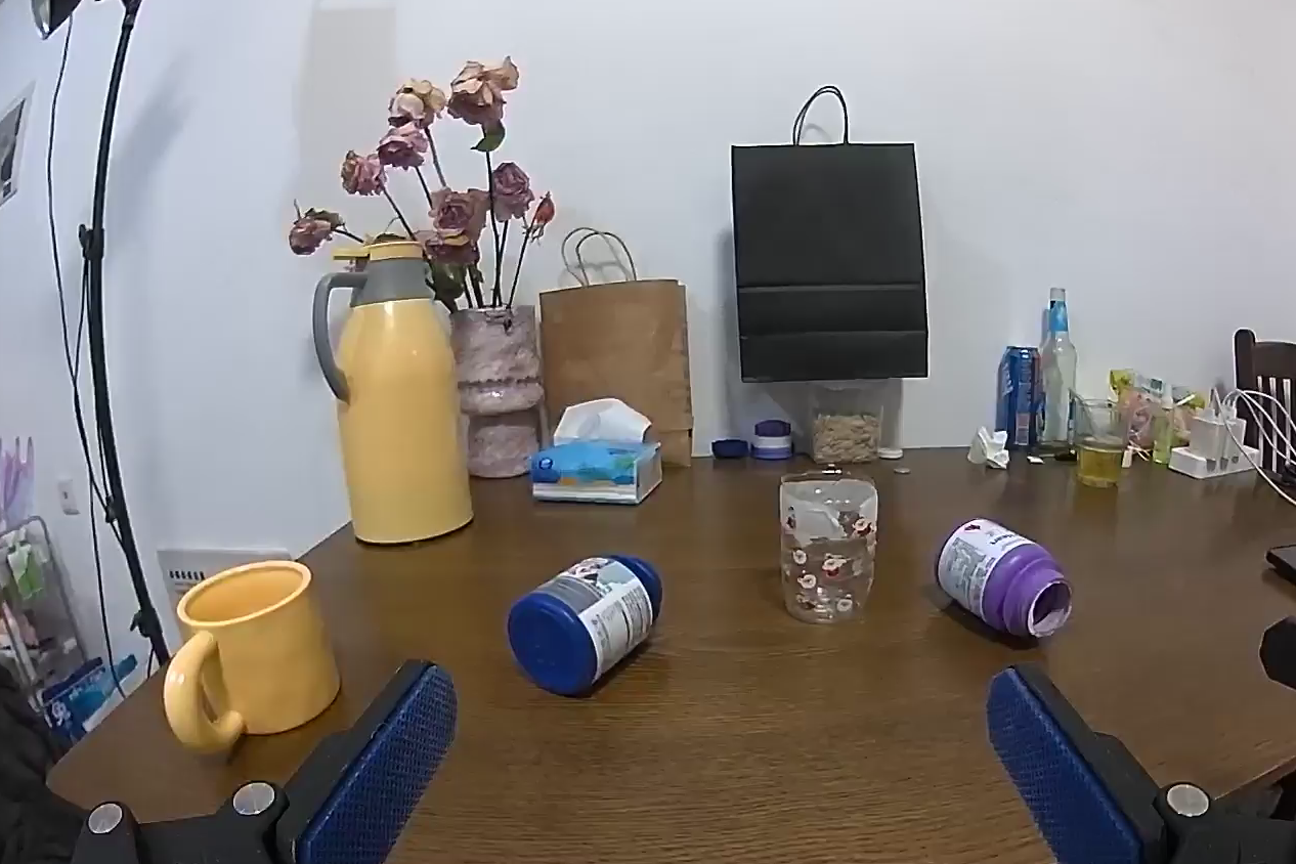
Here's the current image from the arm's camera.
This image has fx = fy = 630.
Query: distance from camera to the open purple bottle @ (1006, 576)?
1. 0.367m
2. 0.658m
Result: 1.
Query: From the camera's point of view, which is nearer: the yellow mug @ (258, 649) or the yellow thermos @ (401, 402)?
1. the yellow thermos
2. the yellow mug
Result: 2.
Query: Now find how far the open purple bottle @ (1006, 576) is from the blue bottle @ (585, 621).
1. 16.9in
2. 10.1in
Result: 2.
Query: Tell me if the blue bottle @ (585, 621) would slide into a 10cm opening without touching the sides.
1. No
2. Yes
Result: 2.
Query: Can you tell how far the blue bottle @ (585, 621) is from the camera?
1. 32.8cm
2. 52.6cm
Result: 1.
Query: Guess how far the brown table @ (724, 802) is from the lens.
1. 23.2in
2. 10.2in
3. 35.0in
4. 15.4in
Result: 2.
